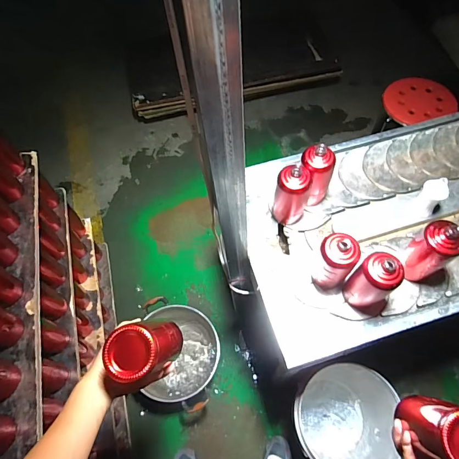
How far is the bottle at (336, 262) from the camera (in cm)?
75.7
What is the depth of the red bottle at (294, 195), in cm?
83.9
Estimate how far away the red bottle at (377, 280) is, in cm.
73.2
